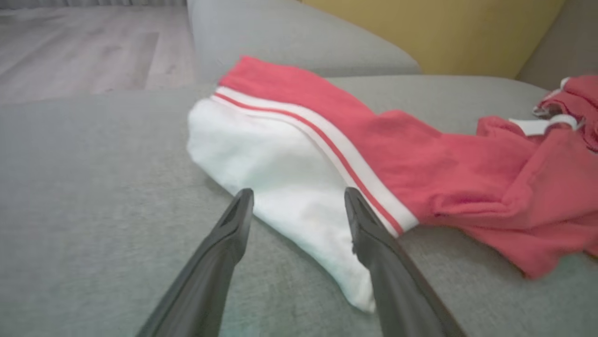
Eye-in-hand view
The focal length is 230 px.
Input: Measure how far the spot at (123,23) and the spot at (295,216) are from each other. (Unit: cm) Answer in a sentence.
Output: That's roughly 263.6cm.
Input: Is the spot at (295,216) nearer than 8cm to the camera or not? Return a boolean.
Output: False
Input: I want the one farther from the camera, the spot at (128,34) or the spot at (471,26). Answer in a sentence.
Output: It would be the spot at (128,34).
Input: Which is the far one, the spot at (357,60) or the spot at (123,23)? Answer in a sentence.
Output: The spot at (123,23) sits farther back.
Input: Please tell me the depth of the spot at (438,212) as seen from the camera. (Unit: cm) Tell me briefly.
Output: Roughly 12.1cm.
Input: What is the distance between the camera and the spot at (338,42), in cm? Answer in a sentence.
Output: The spot at (338,42) sits about 55.5cm away.
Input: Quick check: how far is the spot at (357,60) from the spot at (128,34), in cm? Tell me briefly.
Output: Somewhere around 195.3cm.
